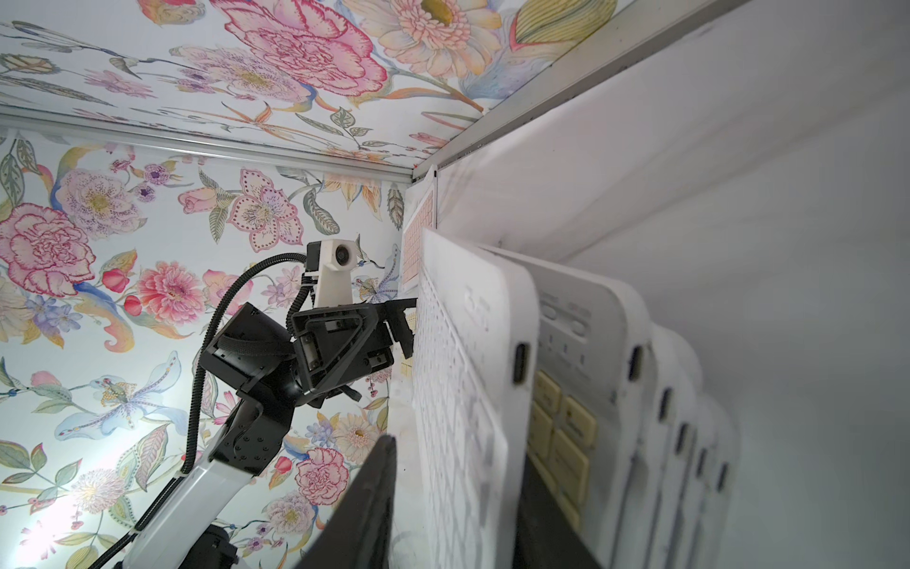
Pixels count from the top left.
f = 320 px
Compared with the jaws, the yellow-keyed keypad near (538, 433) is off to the right.
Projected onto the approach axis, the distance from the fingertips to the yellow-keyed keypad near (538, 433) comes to 9 millimeters.
